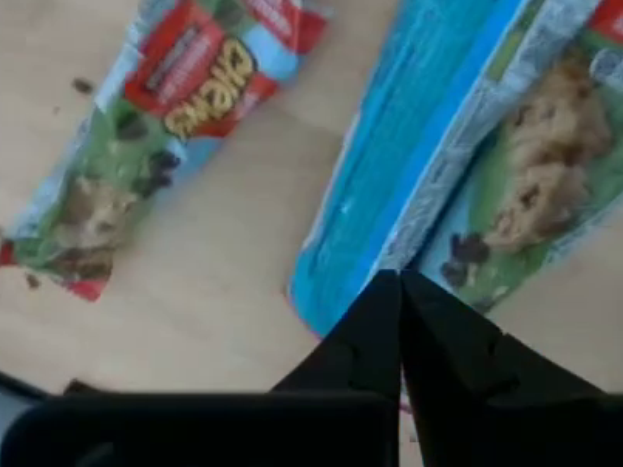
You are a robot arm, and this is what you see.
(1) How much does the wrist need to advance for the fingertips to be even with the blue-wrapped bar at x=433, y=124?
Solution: Estimated 1.1 in.
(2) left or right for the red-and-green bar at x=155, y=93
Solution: Pretty sure it's left.
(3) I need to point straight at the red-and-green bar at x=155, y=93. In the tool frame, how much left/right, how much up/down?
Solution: It's 2.5 in left and 1.4 in up.
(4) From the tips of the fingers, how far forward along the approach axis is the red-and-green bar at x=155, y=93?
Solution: Looks like 1.7 in.
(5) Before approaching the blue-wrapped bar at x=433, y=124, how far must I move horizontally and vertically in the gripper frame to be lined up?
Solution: You'd move 0.4 in right and 1.2 in up.
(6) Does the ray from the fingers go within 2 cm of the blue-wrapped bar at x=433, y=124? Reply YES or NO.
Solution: NO
